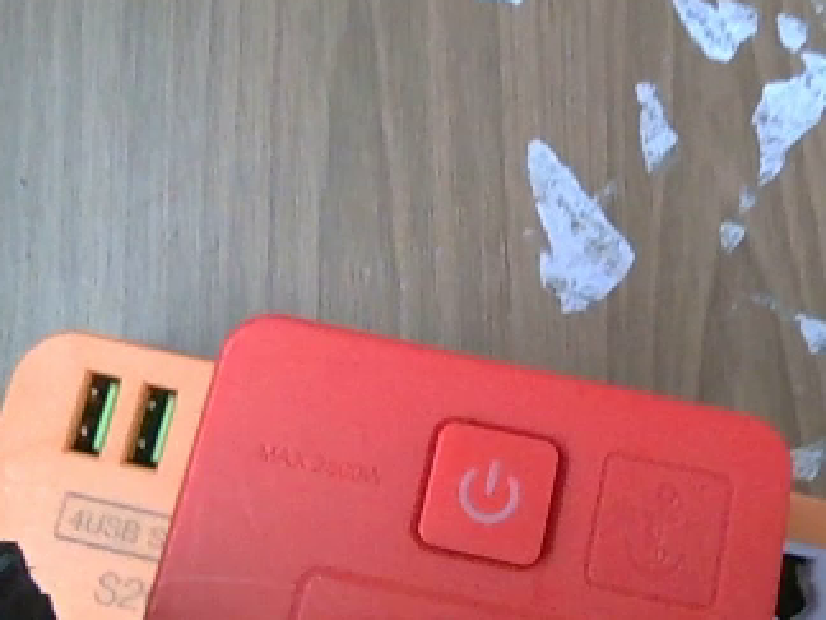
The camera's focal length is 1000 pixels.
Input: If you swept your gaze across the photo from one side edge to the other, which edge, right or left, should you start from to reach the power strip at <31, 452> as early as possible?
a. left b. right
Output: a
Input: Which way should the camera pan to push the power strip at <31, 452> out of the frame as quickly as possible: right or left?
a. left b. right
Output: b
